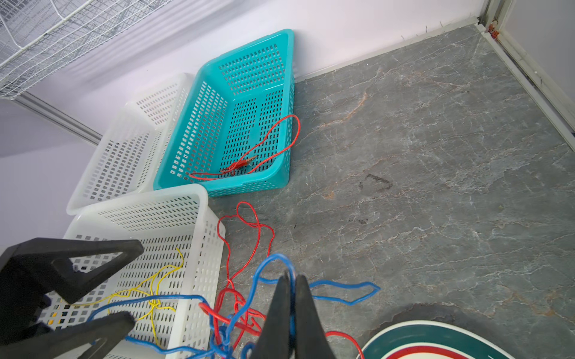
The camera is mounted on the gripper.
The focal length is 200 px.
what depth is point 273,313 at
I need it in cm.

6.7 centimeters

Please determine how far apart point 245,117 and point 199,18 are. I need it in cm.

21.9 centimeters

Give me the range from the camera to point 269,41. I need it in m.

0.455 meters

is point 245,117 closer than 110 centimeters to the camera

yes

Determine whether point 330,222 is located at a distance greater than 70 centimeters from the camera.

no

